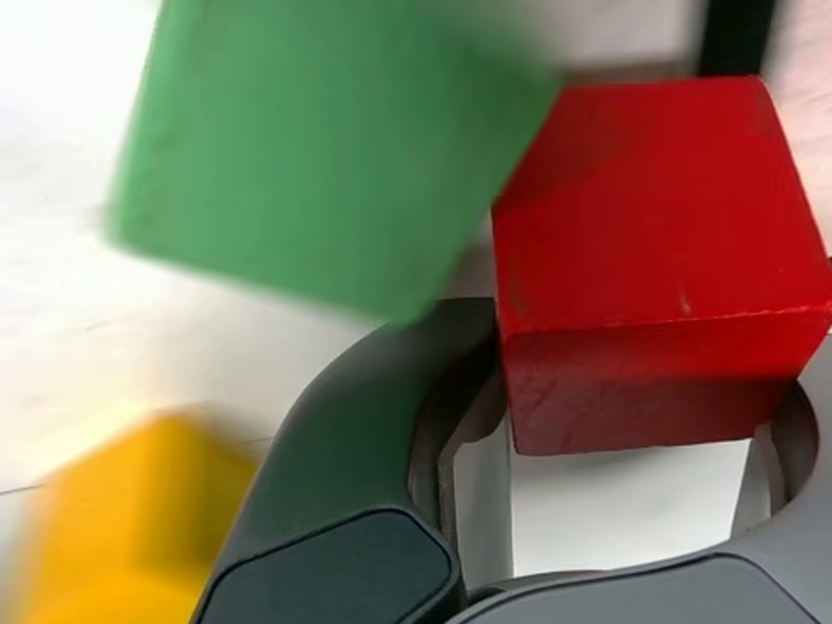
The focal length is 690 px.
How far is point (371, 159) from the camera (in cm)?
7.9
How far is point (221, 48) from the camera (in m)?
0.068
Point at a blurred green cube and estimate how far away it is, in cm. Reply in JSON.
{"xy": [308, 138], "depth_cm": 7.6}
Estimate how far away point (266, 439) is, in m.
0.165
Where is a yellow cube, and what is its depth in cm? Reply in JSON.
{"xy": [124, 540], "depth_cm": 13.2}
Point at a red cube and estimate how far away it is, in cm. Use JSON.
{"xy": [656, 263], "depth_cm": 8.2}
